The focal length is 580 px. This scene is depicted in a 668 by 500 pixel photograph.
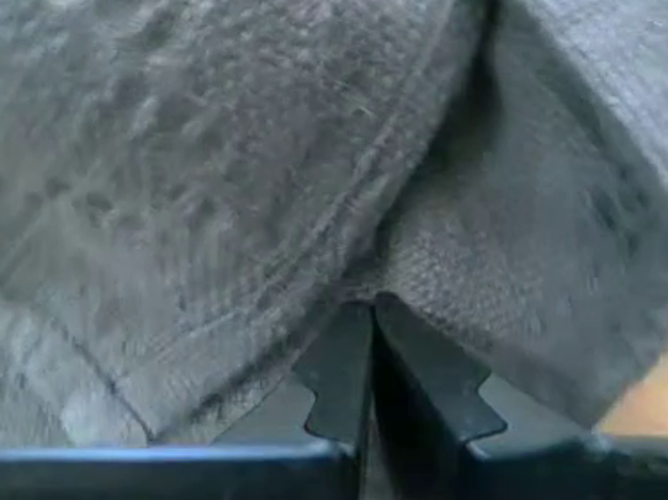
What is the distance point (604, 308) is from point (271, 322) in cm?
5.6

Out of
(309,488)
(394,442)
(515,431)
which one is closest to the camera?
(309,488)

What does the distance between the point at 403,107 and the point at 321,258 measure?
2.9cm

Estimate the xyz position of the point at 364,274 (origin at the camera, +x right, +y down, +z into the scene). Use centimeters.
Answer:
(0.5, 0.4, 10.2)

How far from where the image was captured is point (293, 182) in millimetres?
100

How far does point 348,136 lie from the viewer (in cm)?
9.7

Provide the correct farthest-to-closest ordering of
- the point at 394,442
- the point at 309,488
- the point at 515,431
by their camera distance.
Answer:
the point at 394,442
the point at 515,431
the point at 309,488

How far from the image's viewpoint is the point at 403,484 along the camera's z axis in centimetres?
8.4

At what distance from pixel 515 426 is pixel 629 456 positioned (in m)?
0.027

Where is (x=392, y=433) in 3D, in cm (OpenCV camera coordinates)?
(0.9, 2.8, 8.9)

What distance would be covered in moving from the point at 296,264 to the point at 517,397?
46 mm

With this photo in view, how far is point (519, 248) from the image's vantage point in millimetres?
98

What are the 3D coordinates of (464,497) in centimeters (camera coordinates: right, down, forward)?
(1.4, 2.6, 6.2)

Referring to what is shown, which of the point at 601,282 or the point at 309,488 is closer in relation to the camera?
the point at 309,488

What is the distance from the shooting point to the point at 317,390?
69mm

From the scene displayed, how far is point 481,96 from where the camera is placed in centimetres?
10.0

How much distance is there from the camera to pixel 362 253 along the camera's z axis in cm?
10.2

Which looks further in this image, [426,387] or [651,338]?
[651,338]

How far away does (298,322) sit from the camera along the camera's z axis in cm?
10.3

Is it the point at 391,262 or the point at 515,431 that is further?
the point at 391,262

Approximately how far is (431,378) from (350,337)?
0.016 meters

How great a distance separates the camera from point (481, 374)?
74 mm
